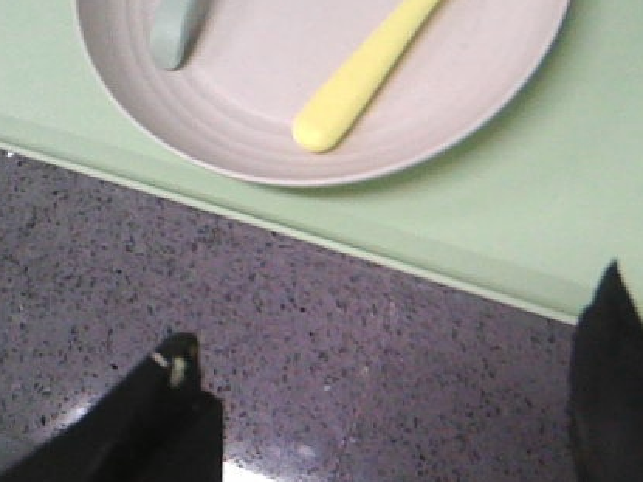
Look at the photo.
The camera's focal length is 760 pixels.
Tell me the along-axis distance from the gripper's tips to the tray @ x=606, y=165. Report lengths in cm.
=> 20.7
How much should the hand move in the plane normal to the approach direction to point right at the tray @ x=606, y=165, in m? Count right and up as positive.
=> [0.094, -0.039]
